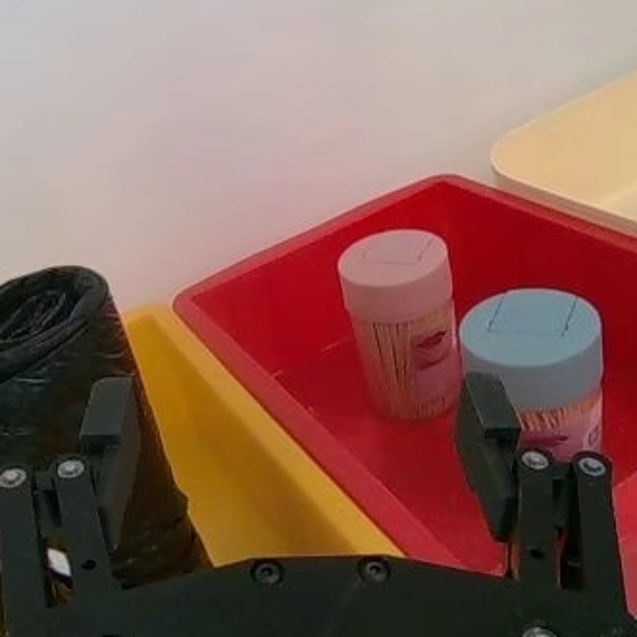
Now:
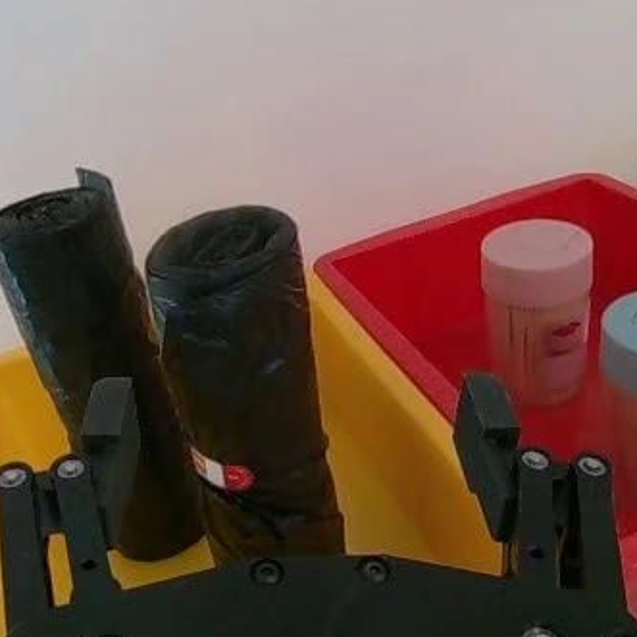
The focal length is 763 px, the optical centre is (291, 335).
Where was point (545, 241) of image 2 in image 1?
[403, 252]
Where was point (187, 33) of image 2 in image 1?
[8, 74]
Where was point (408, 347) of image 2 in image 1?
[271, 383]
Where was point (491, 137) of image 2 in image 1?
[345, 147]
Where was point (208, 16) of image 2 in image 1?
[28, 54]
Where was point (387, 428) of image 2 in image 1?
[260, 470]
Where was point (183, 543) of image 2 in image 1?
hidden
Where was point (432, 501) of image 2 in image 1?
[311, 544]
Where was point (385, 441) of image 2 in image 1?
[261, 484]
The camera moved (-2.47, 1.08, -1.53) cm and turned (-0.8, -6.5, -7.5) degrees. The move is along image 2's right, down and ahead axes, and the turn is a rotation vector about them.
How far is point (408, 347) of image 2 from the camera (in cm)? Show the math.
In image 1: (271, 383)
Lens distortion: small
Without the rotation = (271, 383) rotated by (0.8, 6.5, 7.5) degrees = (352, 375)
Parallax in x = 352 - 408 = -56 px
Pixels from centre = 352 - 291 = 61 px
Depth = (focal length · move right - pixels from centre · move ahead) / parallax = (763 · (-2.47) - 61 · (-1.53)) / (-56) = (-1884.61 - (-93.33)) / (-56) = -1791.28 / (-56) = 32.0 cm
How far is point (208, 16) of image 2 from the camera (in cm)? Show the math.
In image 1: (28, 54)
Lens distortion: small
Without the rotation = (28, 54) rotated by (0.8, 6.5, 7.5) degrees = (158, 25)
Parallax in x = 158 - 208 = -50 px
Pixels from centre = 158 - 291 = -133 px
Depth = (focal length · move right - pixels from centre · move ahead) / parallax = (763 · (-2.47) - (-133) · (-1.53)) / (-50) = (-1884.61 - 203.49) / (-50) = -2088.1 / (-50) = 41.8 cm
